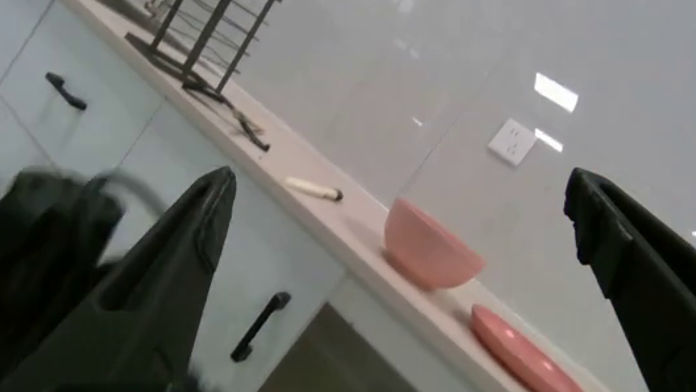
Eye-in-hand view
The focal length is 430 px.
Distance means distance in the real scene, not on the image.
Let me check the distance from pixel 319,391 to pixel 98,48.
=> ~69cm
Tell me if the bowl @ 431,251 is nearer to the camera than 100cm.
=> Yes
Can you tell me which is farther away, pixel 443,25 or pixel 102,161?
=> Pixel 443,25 is the farther one.
